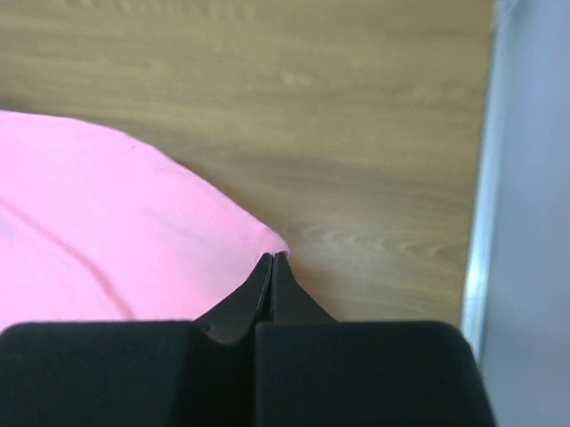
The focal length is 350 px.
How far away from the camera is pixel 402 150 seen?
0.356m

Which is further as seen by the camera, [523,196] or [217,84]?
[217,84]

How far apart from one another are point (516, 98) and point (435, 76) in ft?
0.273

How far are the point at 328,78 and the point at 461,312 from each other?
0.888 feet

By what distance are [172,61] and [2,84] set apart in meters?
0.209

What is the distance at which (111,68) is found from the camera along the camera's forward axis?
40.3 cm

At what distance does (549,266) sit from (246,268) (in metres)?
0.258

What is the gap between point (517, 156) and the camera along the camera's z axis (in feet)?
1.111

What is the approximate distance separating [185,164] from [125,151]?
6.6 cm

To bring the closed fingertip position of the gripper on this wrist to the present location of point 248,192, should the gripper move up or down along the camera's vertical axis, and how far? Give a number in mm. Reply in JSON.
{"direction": "up", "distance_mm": 44}

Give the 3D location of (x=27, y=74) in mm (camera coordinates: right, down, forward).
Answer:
(-308, -168, 412)

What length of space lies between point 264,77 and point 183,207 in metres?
0.166

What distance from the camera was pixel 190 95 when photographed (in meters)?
0.388

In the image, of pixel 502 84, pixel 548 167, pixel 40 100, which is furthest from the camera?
pixel 40 100

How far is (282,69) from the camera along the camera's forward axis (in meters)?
0.383

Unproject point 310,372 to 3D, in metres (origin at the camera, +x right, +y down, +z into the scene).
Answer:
(0.002, 0.014, 0.031)

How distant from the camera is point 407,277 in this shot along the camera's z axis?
1.104ft

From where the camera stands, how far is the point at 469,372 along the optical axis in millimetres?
31

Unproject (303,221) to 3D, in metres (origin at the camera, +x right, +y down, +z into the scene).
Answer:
(0.016, 0.006, 0.354)

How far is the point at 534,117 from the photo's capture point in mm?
326

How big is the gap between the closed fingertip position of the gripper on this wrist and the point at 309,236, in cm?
20.4

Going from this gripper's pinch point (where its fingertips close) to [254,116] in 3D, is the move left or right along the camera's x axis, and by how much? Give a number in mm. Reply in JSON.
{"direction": "left", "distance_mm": 30}

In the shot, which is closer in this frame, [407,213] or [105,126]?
[407,213]

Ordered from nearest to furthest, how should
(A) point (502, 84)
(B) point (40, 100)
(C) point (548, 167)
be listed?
(C) point (548, 167) → (A) point (502, 84) → (B) point (40, 100)

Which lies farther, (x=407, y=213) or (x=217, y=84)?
(x=217, y=84)

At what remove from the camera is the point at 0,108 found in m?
0.408

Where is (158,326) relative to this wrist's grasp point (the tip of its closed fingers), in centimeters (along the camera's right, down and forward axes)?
(-0.7, -0.8, -11.5)
